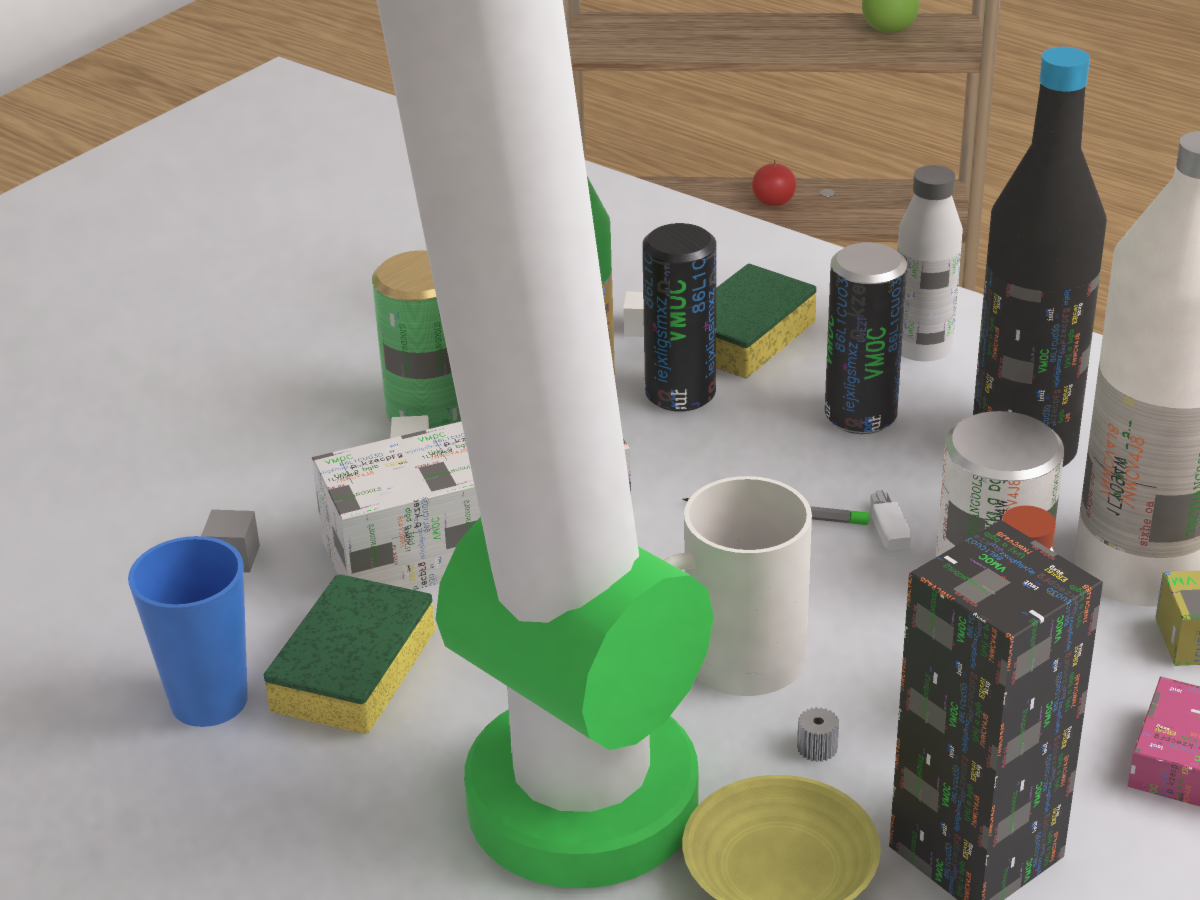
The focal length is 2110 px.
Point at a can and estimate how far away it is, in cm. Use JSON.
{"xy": [864, 337], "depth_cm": 147.7}
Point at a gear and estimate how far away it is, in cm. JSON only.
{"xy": [818, 734], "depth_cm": 124.2}
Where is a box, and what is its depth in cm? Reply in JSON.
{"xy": [991, 712], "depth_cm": 107.2}
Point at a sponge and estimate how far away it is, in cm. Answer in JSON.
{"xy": [759, 317], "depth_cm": 160.1}
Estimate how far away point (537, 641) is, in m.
1.096
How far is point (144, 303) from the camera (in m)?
1.708
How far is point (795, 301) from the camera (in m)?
1.618
